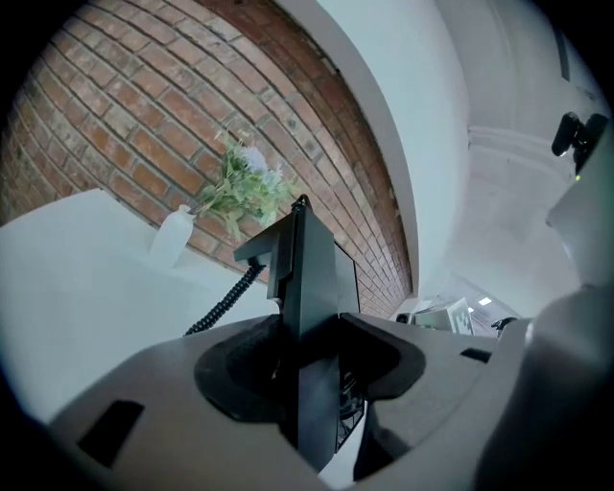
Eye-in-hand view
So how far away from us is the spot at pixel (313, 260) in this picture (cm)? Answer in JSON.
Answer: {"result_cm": 10.9}
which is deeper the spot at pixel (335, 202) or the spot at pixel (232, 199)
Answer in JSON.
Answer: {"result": "spot at pixel (335, 202)"}
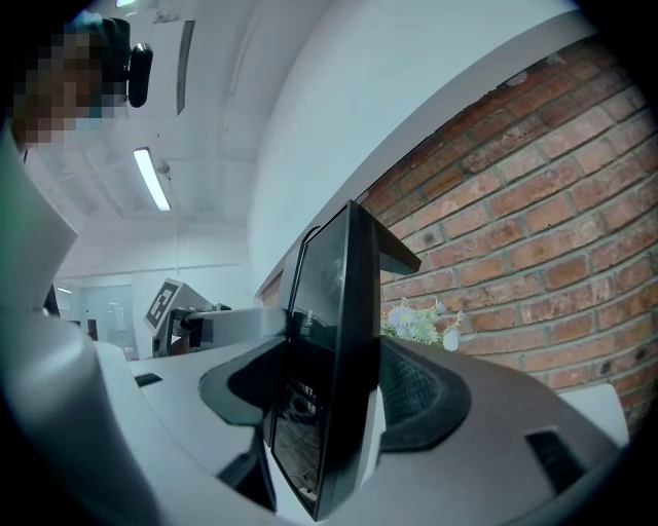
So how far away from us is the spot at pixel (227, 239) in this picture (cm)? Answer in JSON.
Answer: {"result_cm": 291.8}
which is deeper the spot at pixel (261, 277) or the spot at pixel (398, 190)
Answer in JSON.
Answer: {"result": "spot at pixel (261, 277)"}
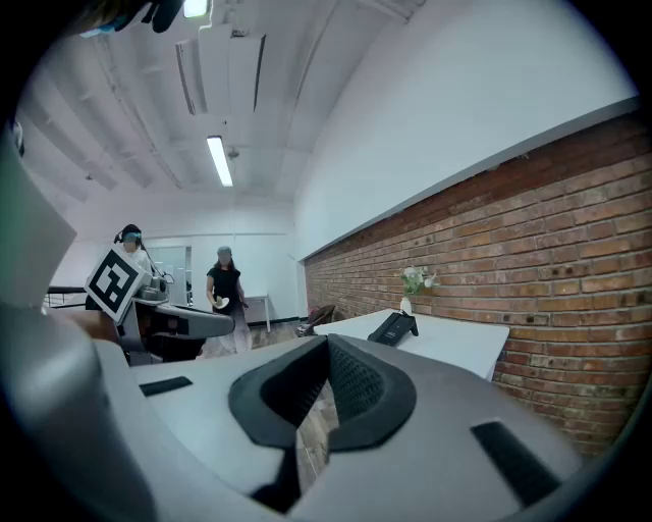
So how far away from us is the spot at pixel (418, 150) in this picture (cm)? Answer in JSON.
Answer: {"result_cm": 64.5}
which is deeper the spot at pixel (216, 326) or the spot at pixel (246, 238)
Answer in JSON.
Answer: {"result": "spot at pixel (246, 238)"}
